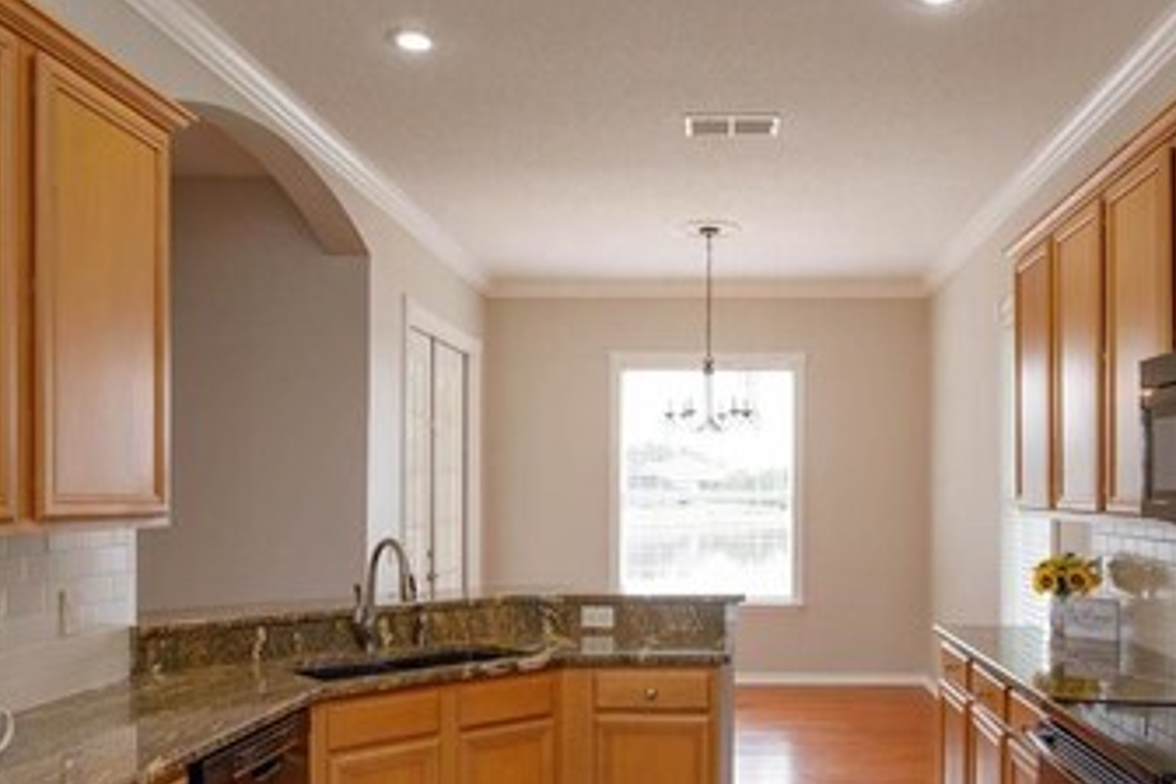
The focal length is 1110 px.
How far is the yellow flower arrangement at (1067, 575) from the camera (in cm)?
412.1
